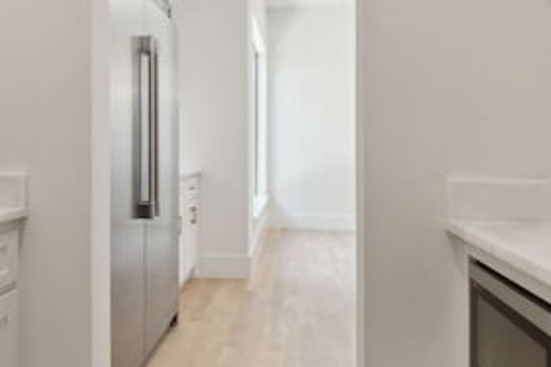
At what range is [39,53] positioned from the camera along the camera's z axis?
1.60 meters

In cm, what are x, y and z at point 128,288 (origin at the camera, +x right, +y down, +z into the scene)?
(-62, 44, 239)

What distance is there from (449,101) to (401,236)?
0.39 m

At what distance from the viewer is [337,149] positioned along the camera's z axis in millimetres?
7669

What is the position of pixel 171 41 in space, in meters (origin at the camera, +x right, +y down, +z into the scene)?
(-0.59, -0.79, 3.10)

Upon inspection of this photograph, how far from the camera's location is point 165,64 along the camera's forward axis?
2.97m

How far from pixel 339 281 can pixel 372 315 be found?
321cm

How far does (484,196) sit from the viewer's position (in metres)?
1.66

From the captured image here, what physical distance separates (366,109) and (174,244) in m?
1.93

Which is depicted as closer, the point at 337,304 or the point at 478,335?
the point at 478,335

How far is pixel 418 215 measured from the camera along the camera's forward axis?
167 centimetres

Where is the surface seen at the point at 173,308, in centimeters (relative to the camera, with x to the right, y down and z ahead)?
(-61, 71, 335)

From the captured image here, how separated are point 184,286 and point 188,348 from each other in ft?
4.48

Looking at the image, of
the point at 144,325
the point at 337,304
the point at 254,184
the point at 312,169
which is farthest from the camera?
the point at 312,169

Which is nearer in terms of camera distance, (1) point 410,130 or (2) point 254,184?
(1) point 410,130

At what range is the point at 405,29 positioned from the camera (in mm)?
1629

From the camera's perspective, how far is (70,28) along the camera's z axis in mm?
1597

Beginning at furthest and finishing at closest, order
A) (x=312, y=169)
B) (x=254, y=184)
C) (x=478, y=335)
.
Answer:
(x=312, y=169), (x=254, y=184), (x=478, y=335)

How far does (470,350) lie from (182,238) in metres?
2.83

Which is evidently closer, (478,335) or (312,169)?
(478,335)

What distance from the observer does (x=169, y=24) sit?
3029 millimetres

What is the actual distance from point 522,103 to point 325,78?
6041mm

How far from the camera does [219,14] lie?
4.77 meters
